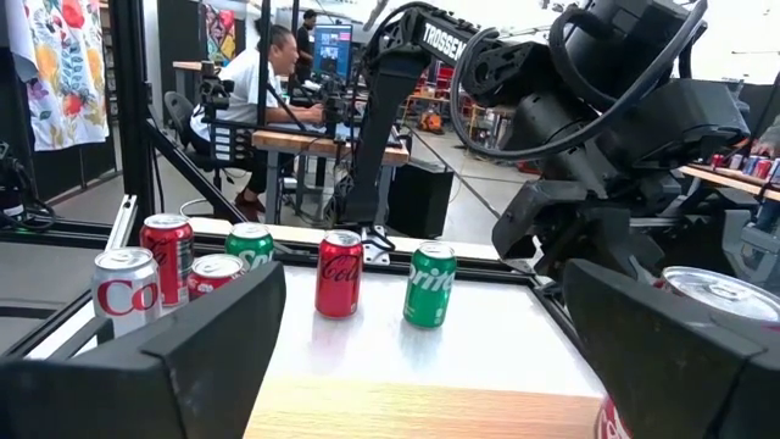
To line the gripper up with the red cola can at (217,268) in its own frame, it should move 20.8 cm left and 15.9 cm down.
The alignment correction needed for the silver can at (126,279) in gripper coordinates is 29.6 cm left and 15.7 cm down.
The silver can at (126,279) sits 43.5 cm from the gripper's fingertips.
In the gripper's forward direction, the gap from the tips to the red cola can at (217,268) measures 30.8 cm.
